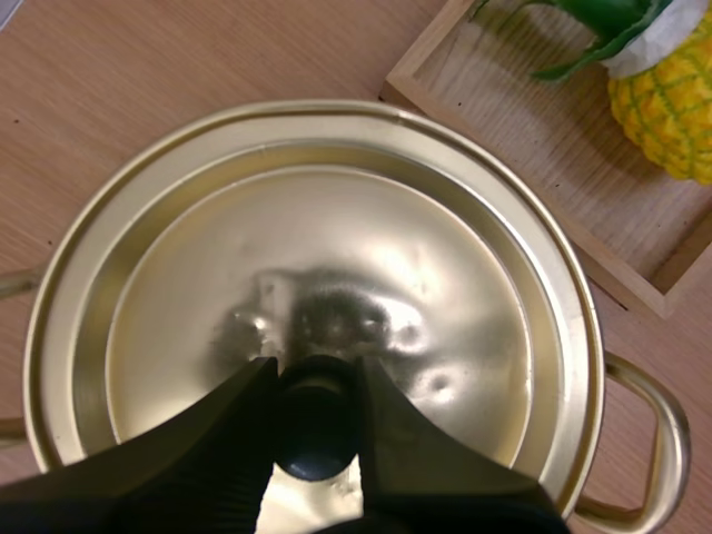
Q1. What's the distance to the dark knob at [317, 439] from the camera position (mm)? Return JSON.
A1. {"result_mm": 113}

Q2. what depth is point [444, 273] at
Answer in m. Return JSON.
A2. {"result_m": 0.138}

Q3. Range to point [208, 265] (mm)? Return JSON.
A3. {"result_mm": 137}

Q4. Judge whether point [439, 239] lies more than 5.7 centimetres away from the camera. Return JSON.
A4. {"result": true}

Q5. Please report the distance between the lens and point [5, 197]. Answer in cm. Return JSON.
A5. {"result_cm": 19.7}

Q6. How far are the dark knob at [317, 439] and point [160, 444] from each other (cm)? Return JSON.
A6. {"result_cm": 4.5}

